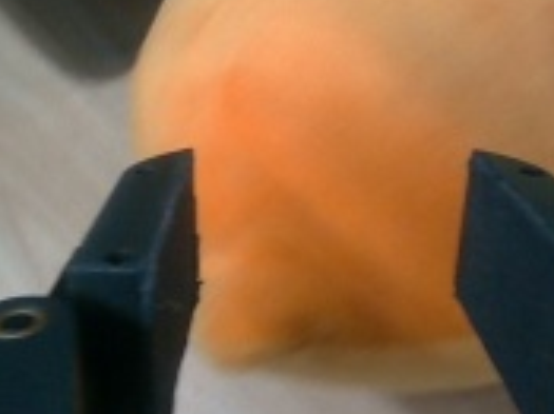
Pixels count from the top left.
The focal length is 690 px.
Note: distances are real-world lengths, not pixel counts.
### Measure how far pixel (7, 26) and pixel (261, 188) are from each other. Reply in plain English.
I'd say 24 centimeters.

### Tell me how far into the scene the plush at (384, 115) sits, measured from the camera. Reply in plain English.
Approximately 13 centimeters.

### Looking at this photo, is pixel (235, 102) farther from the camera than pixel (7, 26)?
no

### What is the depth value of pixel (527, 396)? Reply in plain English.
I'd estimate 8 centimeters.

### For pixel (185, 368) and pixel (261, 188), whose distance to the camera is larger? Reply in plain English.
I'd go with pixel (185, 368).

### Estimate depth: pixel (229, 412). Reply in plain English.
Roughly 21 centimeters.

